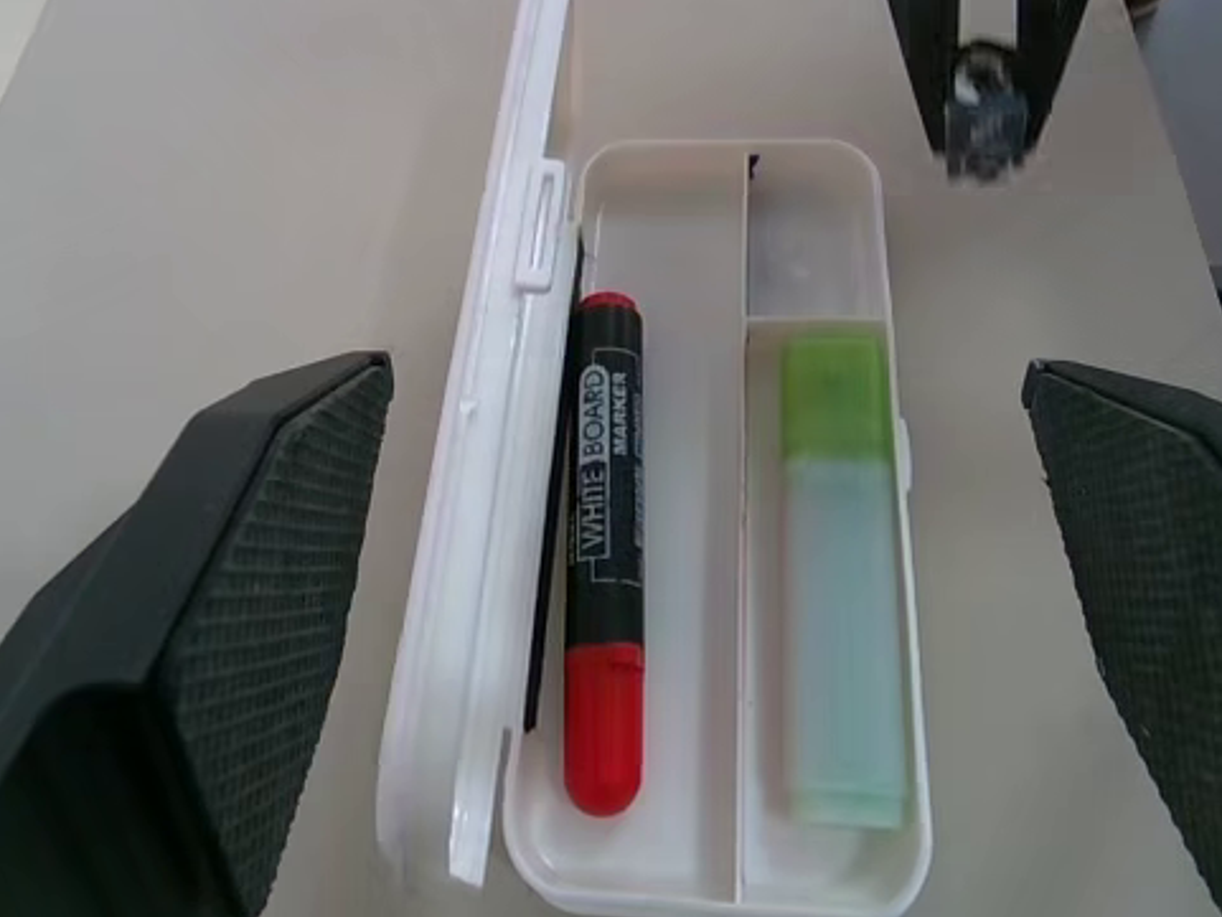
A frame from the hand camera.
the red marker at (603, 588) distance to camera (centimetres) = 22.3
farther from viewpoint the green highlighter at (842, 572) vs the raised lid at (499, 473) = green highlighter
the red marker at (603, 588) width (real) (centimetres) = 1.7
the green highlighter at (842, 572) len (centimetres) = 11.6
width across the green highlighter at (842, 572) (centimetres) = 2.6
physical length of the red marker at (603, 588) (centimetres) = 12.2
